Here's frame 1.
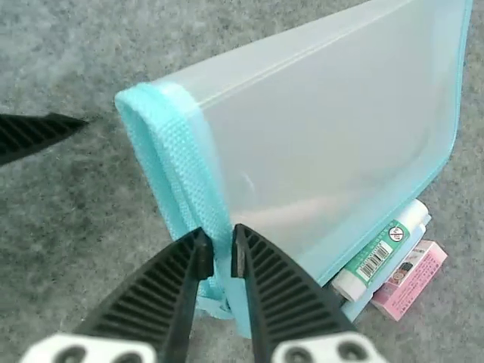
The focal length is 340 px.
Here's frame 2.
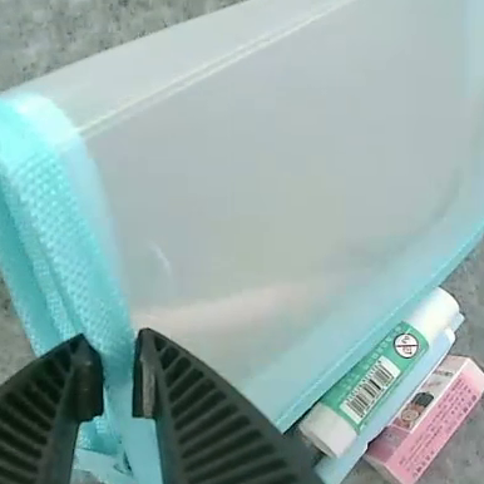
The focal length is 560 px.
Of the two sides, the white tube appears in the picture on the right.
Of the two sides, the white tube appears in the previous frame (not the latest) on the right.
